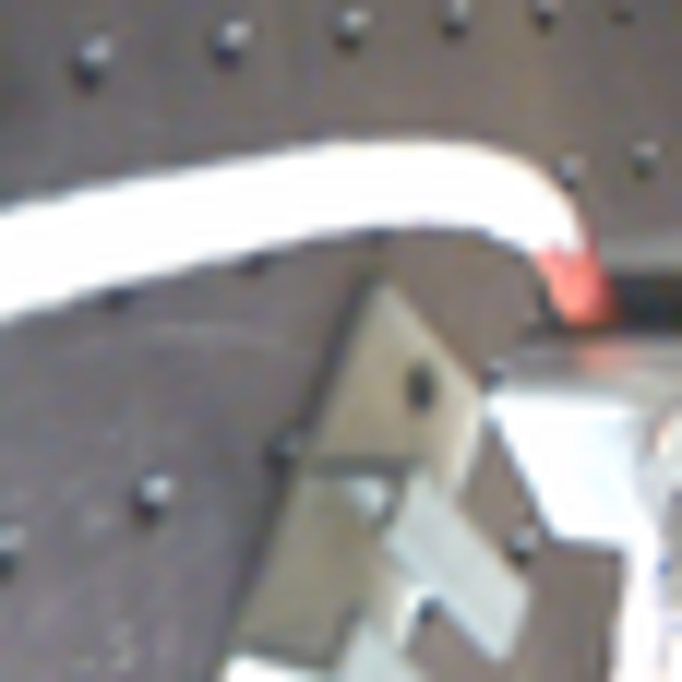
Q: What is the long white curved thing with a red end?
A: It looks like a thick white cable or tube.
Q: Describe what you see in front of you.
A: I see a dark brownish-grey surface dotted with small round studs or holes, with a thick white cable or tube curving across it to a red tip. Below it are a metal bracket-like piece and some white parts on the right. The picture is quite blurry.
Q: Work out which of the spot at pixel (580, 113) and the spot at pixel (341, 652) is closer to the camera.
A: spot at pixel (341, 652)
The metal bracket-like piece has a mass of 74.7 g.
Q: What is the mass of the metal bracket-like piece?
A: The metal bracket-like piece has a mass of 74.7 g.
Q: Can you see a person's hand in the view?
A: No, there isn't one.
